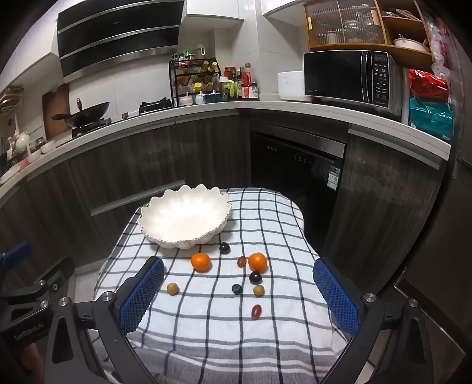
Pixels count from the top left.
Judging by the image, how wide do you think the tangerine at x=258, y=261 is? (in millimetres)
41 millimeters.
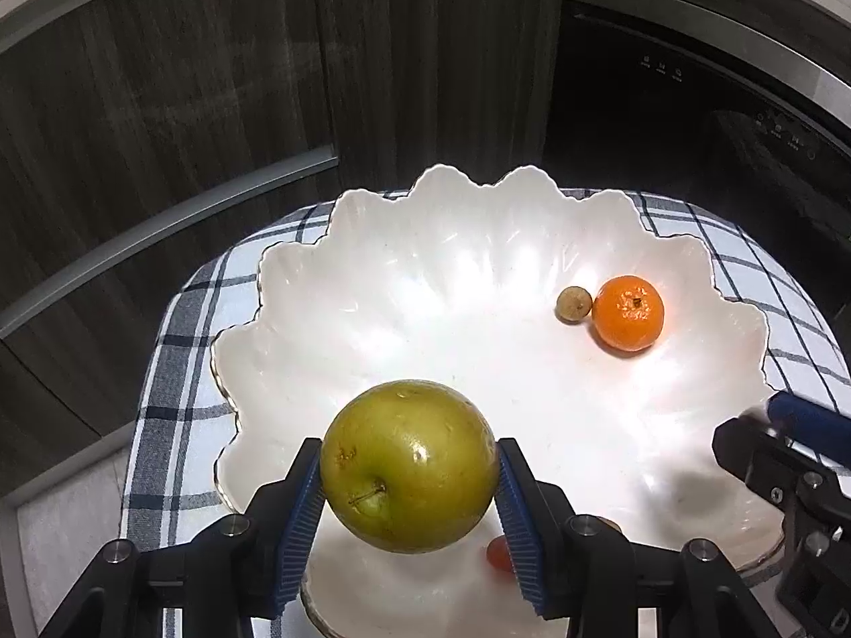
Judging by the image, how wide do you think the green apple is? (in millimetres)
45 millimeters.
